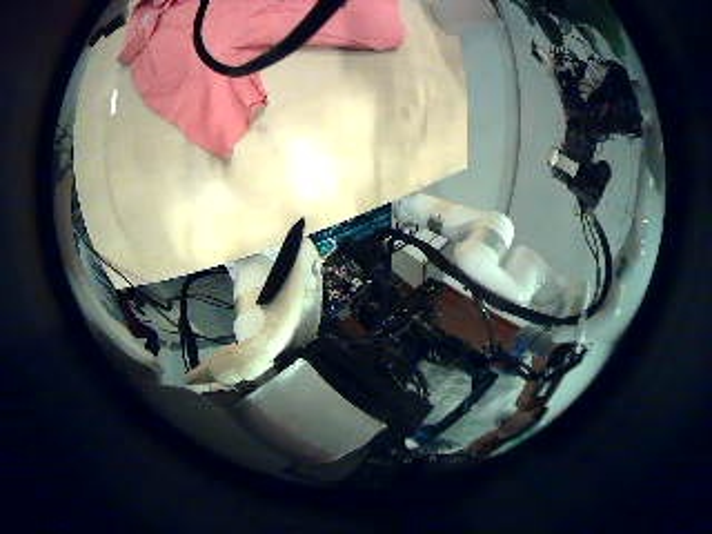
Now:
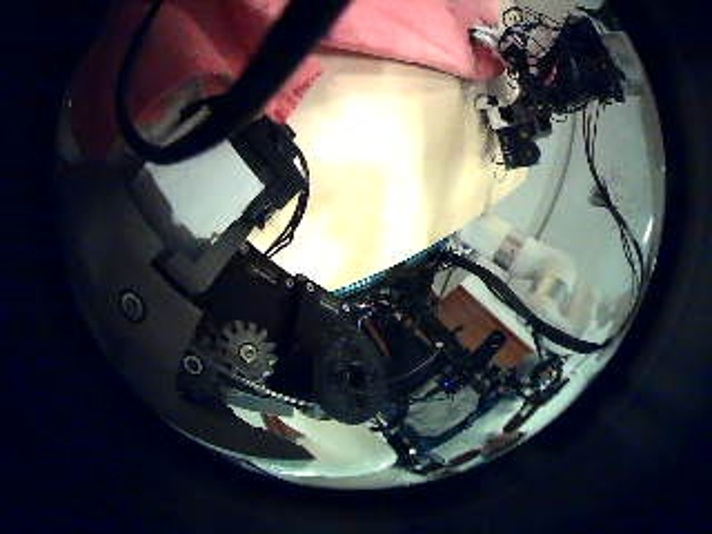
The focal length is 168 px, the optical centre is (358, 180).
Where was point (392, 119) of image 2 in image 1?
[307, 123]
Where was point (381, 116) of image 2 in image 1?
[300, 123]
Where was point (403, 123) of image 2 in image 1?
[314, 125]
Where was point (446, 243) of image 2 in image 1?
[390, 222]
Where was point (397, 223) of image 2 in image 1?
[323, 187]
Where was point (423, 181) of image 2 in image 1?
[337, 159]
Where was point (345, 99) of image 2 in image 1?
[280, 116]
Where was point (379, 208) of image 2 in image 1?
[307, 175]
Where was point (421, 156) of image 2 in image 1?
[331, 143]
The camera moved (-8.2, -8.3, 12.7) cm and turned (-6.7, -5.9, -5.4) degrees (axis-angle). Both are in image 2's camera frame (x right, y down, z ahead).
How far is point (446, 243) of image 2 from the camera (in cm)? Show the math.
Same point in image 1: (390, 222)
Lens distortion: too large to triangulate
Depth: about 38.2 cm
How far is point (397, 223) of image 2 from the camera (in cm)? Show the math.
Same point in image 1: (323, 187)
Lens distortion: small
Corrected for the turn = (323, 187) rotated by (6.7, 5.9, 5.4) degrees = (341, 165)
Disparity in y = 165 - 223 = -58 px
Pixels from centre = 165 - 180 = -15 px
Depth = (focal length * move down - pixels from centre * move ahead) / disparity = (168 * (-8.3) - (-15) * 12.7) / (-58) = (-1394.4 - (-190.5)) / (-58) = -1203.9 / (-58) = 20.8 cm
